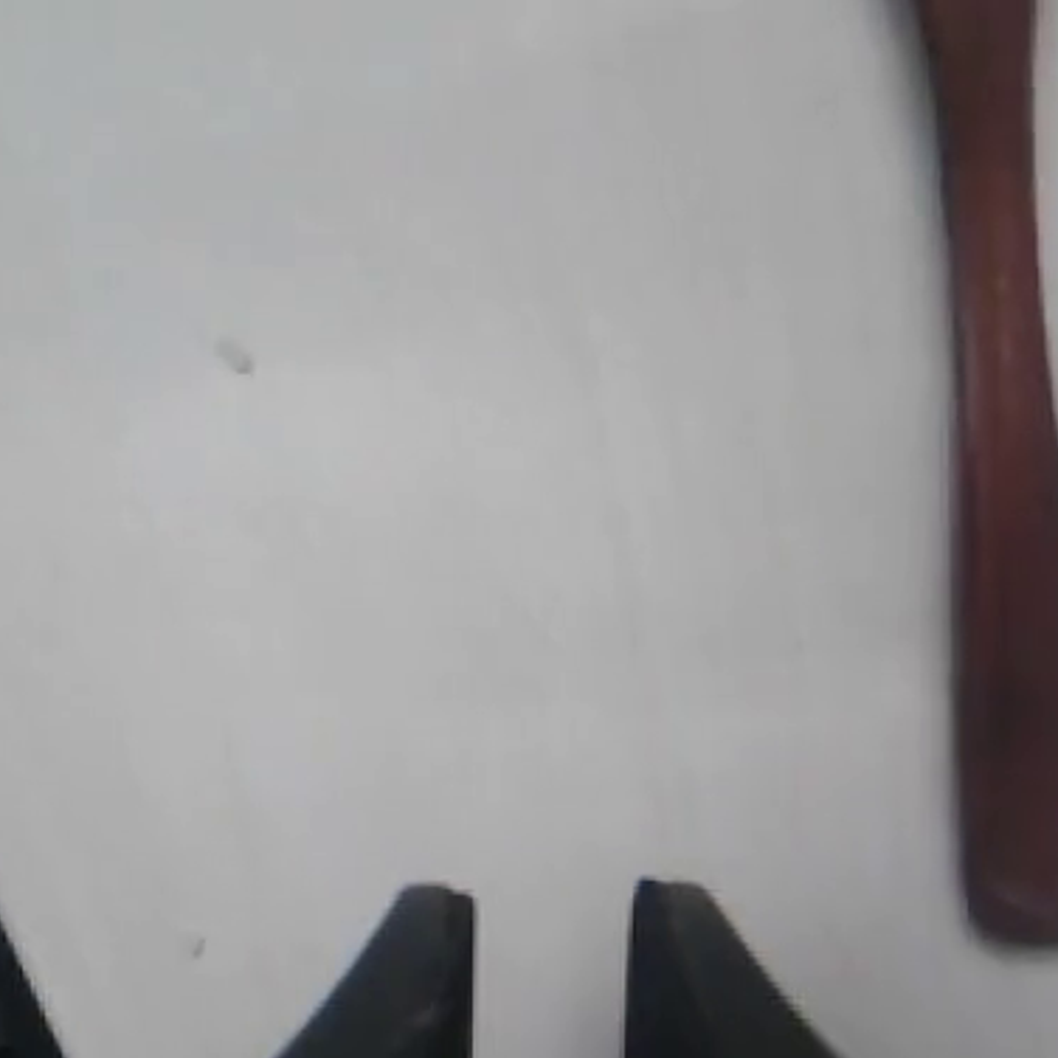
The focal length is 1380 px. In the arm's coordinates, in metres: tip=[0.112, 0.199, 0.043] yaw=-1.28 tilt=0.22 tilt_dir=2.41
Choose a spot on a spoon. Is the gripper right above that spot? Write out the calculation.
Spoon: pixel (1014, 558)
Where the gripper would land: (630, 701)
Gap right in the image ≈ 0.039 m
Gap up in the image ≈ 0.025 m
Image right, in the arm's axes = (cos(yaw), sin(yaw)) = (cos(-1.28), sin(-1.28)) = (0.287, -0.958)
Image up, in the arm's axes = (-sin(yaw), cos(yaw)) = (0.958, 0.287)
Move = gap right * image right + gap up * image up = 0.039 * (0.287, -0.958) + 0.025 * (0.958, 0.287) = (0.035, -0.030) m
Goal = tip + move = (0.112, 0.199) + (0.035, -0.030) = (0.147, 0.169) m
Length of the move = sqrt(0.035^2 + (-0.030)^2) = 0.046 m
Lined up (within 0.02 m)? 0.046 >= 0.02, so no
